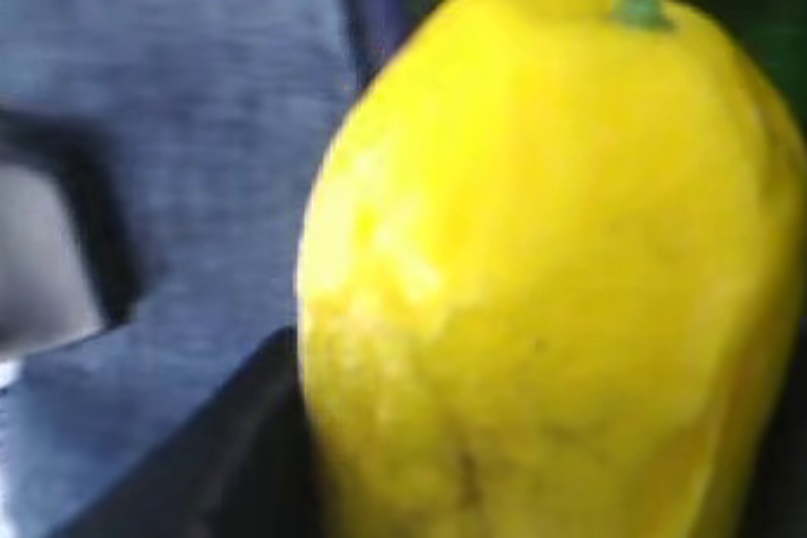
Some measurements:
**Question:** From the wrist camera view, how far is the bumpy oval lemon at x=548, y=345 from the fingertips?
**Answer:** 3.5 cm

